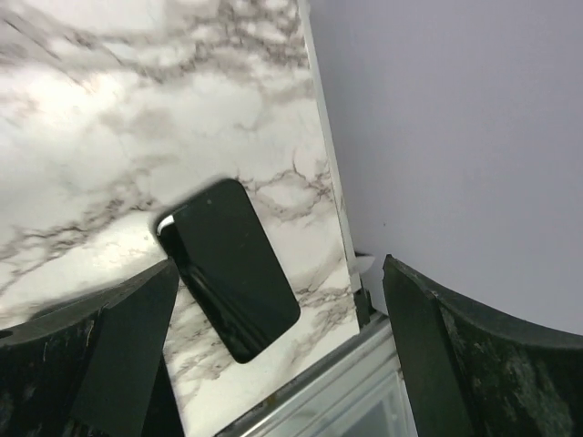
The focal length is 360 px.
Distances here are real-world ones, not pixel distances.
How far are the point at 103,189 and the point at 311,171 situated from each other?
16.3cm

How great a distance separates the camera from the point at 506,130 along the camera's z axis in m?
0.237

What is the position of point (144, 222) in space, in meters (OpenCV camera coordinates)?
(-0.101, 0.001, 0.240)

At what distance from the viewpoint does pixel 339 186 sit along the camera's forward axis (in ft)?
1.144

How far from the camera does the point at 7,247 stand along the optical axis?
0.200 m

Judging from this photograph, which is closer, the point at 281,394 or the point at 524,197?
the point at 524,197

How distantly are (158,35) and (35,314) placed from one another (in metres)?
0.188

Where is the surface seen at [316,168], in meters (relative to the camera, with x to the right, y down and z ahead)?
(0.020, -0.045, 0.314)

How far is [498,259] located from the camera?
0.281 metres

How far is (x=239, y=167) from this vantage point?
27.2 centimetres

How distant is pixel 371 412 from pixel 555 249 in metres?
0.284

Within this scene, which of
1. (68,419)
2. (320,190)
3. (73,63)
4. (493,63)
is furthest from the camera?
(320,190)

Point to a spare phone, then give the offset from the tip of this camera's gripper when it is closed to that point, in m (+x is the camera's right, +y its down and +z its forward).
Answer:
(232, 264), offset (-0.041, 0.014, 0.129)

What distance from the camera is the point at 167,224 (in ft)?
0.806

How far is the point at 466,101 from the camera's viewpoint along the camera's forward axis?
25.0 cm

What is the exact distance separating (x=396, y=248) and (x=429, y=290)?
0.272 metres

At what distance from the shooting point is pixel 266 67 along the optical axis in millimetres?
270

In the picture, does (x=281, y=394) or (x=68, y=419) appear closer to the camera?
(x=68, y=419)
